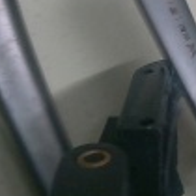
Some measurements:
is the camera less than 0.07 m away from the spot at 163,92 no
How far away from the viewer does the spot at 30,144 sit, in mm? 94 mm
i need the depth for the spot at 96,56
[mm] 108 mm
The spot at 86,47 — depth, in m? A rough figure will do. 0.11 m
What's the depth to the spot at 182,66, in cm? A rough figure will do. 9 cm
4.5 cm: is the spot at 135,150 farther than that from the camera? yes
